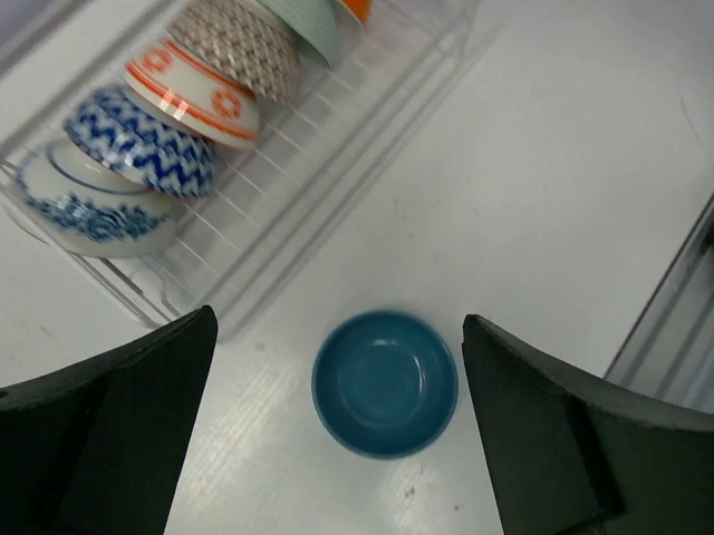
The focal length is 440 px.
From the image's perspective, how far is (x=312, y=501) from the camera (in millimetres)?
367

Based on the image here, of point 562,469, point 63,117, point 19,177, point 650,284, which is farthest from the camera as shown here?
point 63,117

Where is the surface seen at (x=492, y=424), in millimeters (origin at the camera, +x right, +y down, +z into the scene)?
(37, 41, 116)

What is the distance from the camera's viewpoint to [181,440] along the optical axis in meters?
0.122

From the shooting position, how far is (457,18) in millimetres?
486

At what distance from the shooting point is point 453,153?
446mm

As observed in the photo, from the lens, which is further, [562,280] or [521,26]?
[521,26]

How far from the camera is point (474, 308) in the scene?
16.02 inches

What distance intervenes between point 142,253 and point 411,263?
23.3cm

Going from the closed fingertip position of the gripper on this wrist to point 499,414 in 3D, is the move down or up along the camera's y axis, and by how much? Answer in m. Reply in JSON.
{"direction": "down", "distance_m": 0.019}

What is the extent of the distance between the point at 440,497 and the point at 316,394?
14.1cm

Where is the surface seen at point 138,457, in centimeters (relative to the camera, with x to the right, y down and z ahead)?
(-4.9, 4.2, 9.8)

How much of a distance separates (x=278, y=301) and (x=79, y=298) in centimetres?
18.9

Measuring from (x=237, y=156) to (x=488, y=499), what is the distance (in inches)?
15.54

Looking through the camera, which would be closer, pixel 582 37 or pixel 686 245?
pixel 686 245

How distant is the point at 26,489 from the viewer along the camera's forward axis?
66mm

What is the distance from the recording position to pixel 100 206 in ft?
0.990

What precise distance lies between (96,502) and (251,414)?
1.034ft

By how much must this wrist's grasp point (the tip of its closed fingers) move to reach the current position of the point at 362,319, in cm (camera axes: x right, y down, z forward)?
(1.2, 2.4, 22.4)

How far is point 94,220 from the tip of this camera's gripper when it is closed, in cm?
23.8

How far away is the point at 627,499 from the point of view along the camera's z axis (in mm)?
61

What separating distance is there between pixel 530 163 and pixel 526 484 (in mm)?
409

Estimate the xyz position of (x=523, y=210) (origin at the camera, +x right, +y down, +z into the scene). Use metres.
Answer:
(0.166, -0.060, 0.430)

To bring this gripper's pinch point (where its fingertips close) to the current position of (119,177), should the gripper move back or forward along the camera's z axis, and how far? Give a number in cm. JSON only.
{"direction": "forward", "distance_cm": 15.9}

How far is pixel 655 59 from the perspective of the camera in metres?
0.472

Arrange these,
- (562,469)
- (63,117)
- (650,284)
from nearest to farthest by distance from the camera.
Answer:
(562,469), (650,284), (63,117)

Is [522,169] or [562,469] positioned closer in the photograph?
[562,469]
